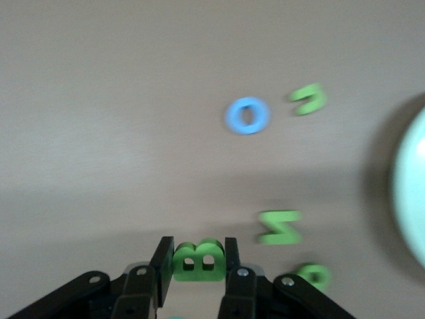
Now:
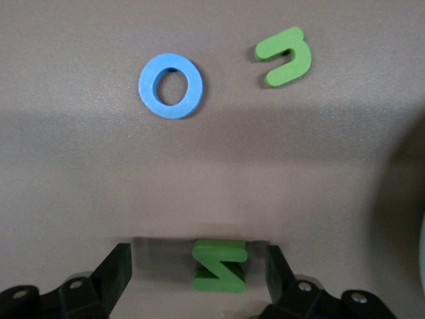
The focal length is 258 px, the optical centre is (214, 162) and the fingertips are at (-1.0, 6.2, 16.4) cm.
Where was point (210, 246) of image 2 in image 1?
[276, 212]
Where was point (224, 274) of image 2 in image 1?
[288, 229]
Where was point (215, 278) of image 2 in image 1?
[280, 233]
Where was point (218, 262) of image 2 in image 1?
[283, 221]
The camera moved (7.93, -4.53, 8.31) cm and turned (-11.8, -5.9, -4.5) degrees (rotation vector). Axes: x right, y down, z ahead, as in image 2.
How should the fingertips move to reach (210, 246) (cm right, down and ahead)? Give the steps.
Match in image 1: (276, 212)
Lens distortion: small
Corrected for the turn = (276, 212) rotated by (11.8, 5.9, 4.5) degrees = (301, 165)
Disparity in x = 301 - 210 = 91 px
Pixels from centre = 301 - 214 = 87 px
Depth = (focal length * move right - pixels from centre * move ahead) / disparity = (258 * 7.93 - 87 * 8.31) / 91 = (2045.94 - 722.97) / 91 = 1322.97 / 91 = 14.5 cm
Right of the camera = (x - centre x) * depth / focal length = (210 - 214) * 14.5 / 258 = -0.2 cm
Down from the camera = (y - centre y) * depth / focal length = (246 - 162) * 14.5 / 258 = 4.7 cm
Offset = (right, down, depth) - fingertips = (-0.2, 4.7, 14.5) - (-1.0, 6.2, 16.4) = (0.8, -1.5, -1.9) cm
Between the fingers? maybe
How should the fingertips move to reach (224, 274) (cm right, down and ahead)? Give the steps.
Match in image 1: (288, 229)
Lens distortion: small
Corrected for the turn = (288, 229) rotated by (11.8, 5.9, 4.5) degrees = (311, 182)
Disparity in y = 182 - 274 = -92 px
Pixels from centre = 182 - 162 = 20 px
Depth = (focal length * move down - pixels from centre * move ahead) / disparity = (258 * (-4.53) - 20 * 8.31) / (-92) = (-1168.74 - 166.2) / (-92) = -1334.94 / (-92) = 14.5 cm
Right of the camera = (x - centre x) * depth / focal length = (224 - 214) * 14.5 / 258 = 0.6 cm
Down from the camera = (y - centre y) * depth / focal length = (274 - 162) * 14.5 / 258 = 6.3 cm
Offset = (right, down, depth) - fingertips = (0.6, 6.3, 14.5) - (-1.0, 6.2, 16.4) = (1.6, 0.1, -1.9) cm
Between the fingers? yes
